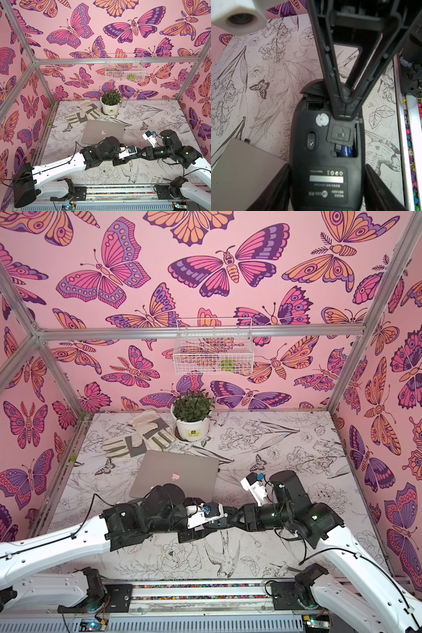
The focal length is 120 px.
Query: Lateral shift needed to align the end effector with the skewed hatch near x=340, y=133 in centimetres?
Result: right by 0.9
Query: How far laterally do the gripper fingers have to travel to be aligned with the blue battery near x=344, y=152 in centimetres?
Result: right by 1.2
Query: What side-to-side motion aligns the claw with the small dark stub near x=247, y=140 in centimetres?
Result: left by 21.9
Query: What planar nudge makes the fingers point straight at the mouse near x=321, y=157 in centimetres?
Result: left by 0.5, up by 2.1
